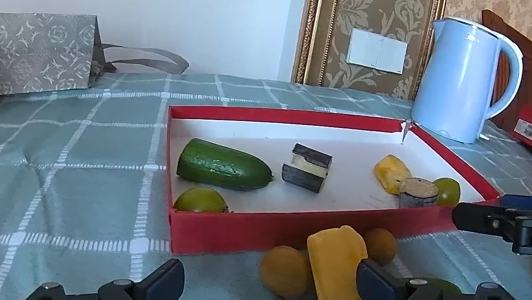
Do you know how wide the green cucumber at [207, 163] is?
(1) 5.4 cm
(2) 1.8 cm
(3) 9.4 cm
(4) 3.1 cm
4

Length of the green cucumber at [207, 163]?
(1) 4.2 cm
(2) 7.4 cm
2

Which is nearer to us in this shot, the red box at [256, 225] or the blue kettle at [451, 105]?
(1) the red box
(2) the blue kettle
1

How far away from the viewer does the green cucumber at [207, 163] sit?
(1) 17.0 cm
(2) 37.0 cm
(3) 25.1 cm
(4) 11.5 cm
3

